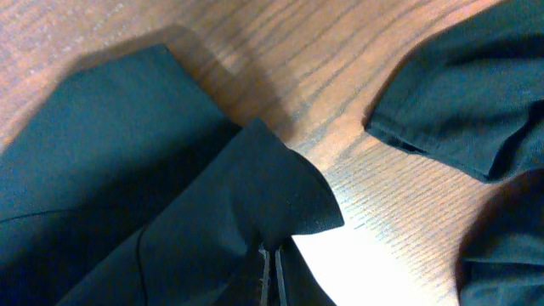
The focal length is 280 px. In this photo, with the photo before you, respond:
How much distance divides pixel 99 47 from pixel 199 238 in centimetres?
12.9

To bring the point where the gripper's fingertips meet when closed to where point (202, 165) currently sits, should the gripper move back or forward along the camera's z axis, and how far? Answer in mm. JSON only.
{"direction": "forward", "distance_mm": 81}

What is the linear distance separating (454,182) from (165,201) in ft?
0.665

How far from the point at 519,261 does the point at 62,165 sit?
302 millimetres

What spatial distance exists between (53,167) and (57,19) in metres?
0.087

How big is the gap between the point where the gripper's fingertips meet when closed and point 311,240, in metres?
0.117

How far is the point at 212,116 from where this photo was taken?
16.8cm

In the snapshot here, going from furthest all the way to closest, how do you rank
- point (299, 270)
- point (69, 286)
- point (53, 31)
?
point (69, 286) → point (53, 31) → point (299, 270)

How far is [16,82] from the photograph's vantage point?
6.51 inches

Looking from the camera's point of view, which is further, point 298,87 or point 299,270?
point 298,87

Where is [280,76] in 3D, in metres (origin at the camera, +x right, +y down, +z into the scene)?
(0.007, -0.047, 0.173)

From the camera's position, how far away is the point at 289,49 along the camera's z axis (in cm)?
16.9

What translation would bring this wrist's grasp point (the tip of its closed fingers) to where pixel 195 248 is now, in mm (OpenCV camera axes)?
(-45, 25, 74)

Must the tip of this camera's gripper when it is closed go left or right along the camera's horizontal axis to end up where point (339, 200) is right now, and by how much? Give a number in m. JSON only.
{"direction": "right", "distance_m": 0.050}

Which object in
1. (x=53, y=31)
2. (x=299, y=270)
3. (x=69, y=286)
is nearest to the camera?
(x=299, y=270)

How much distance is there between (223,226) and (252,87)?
0.087 metres

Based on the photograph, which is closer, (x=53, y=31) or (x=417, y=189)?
(x=53, y=31)

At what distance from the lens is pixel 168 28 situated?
0.532 ft

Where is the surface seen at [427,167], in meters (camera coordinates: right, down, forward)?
(0.112, 0.011, 0.193)

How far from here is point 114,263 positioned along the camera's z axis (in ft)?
0.585

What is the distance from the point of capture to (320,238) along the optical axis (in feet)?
0.667

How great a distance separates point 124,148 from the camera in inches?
6.64

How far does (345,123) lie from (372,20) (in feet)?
0.211

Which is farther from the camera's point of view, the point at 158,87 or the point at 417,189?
the point at 417,189

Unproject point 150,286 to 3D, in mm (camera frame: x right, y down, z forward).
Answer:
(-75, 85, 174)

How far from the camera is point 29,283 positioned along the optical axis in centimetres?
18.7

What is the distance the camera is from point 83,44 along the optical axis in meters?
0.162
